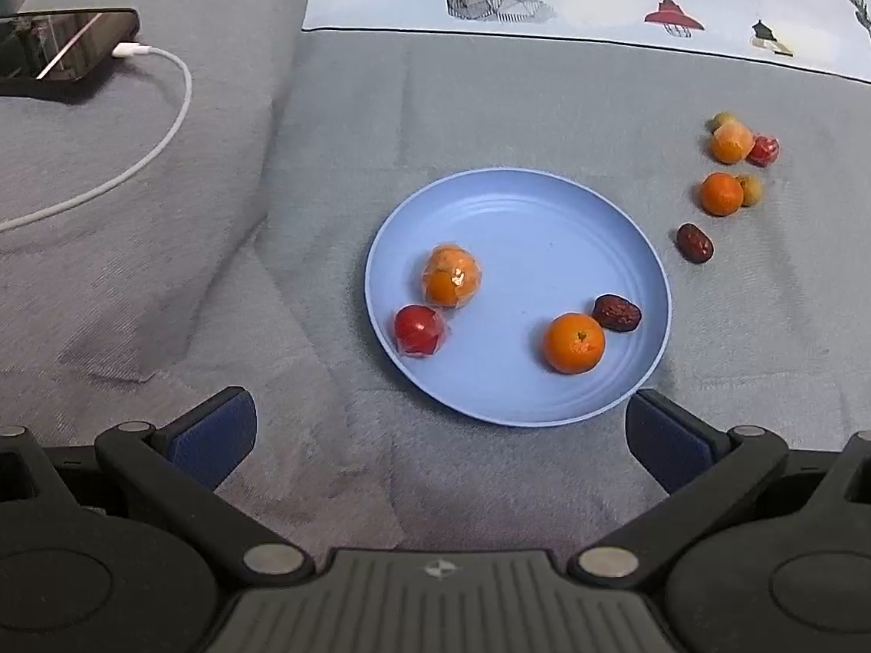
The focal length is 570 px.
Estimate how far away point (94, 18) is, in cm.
28.5
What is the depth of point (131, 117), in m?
0.27
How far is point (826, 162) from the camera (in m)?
0.49
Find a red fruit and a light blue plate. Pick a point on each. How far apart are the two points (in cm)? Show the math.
Red fruit: at (421, 329), depth ≈ 33.5 cm
Light blue plate: at (553, 246), depth ≈ 40.4 cm
Offset in the image plane ≈ 10.4 cm
Depth offset = 40.4 - 33.5 = 6.9 cm
Straight-line distance = √(offset in the image plane² + depth offset²) = √(10.4² + 6.9²) = 12.5 cm
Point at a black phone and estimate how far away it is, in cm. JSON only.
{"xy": [46, 56], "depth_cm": 26.1}
